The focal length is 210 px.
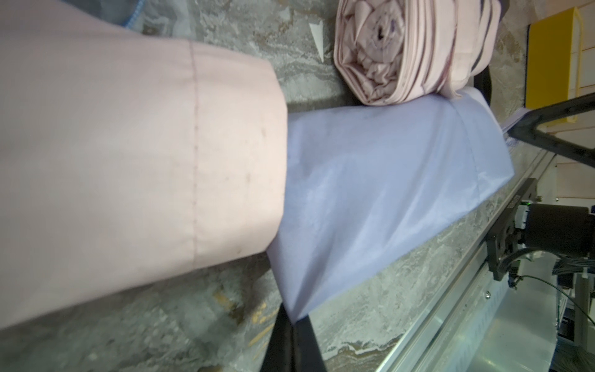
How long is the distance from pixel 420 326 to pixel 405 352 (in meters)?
0.027

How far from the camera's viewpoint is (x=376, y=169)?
3.59 inches

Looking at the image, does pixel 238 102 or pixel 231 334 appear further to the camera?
pixel 231 334

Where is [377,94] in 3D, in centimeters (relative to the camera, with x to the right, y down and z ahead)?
(4.4, -4.6, 10.7)

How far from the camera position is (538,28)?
0.305 metres

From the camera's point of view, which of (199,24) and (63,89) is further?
(199,24)

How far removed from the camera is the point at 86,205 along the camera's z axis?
4.7cm

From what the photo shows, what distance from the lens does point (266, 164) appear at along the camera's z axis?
6.6 centimetres

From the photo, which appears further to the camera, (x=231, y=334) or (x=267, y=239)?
(x=231, y=334)

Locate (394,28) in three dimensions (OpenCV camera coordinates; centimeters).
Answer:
(4.5, -6.6, 9.0)

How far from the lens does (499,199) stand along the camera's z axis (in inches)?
11.29

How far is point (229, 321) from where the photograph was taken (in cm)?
9.8

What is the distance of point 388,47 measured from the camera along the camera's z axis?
0.310 feet

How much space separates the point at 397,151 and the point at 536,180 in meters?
0.441

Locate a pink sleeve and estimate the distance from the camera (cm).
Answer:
(129, 161), 4.9 cm

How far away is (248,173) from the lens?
6.4 centimetres

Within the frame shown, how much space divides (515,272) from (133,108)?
1.677 ft

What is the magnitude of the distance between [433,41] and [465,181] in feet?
0.232
